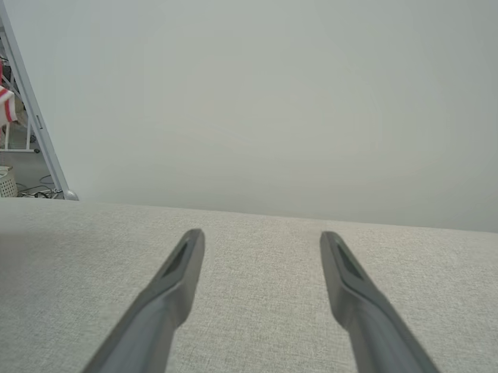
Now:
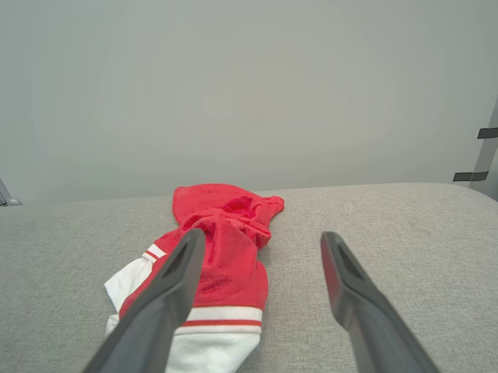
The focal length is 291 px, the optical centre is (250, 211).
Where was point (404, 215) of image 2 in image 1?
out of view
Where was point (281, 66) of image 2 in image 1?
[372, 87]
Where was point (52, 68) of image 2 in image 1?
[130, 68]
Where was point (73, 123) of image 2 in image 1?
[141, 124]
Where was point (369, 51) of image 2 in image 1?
[477, 81]
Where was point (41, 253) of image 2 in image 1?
[100, 260]
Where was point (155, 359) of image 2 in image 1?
on the gripper
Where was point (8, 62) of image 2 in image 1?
[88, 58]
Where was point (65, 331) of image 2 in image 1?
hidden
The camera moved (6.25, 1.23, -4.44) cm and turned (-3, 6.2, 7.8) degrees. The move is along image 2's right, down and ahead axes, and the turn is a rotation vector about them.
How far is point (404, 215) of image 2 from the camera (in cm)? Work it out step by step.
Match in image 1: out of view, so can't triangulate
Estimated depth ≈ 37.2 cm
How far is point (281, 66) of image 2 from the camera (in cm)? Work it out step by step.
Match in image 1: (372, 87)
Lens distortion: small
Without the rotation = (372, 87) rotated by (3, -6.2, -7.8) degrees = (321, 60)
Shift in x = 321 - 281 = 40 px
Pixels from centre = 321 - 250 = 71 px
Depth = (focal length · move right - pixels from centre · move ahead) / shift = (291 · 6.25 - 71 · (-4.44)) / 40 = (1818.75 - (-315.24)) / 40 = 2133.99 / 40 = 53.3 cm
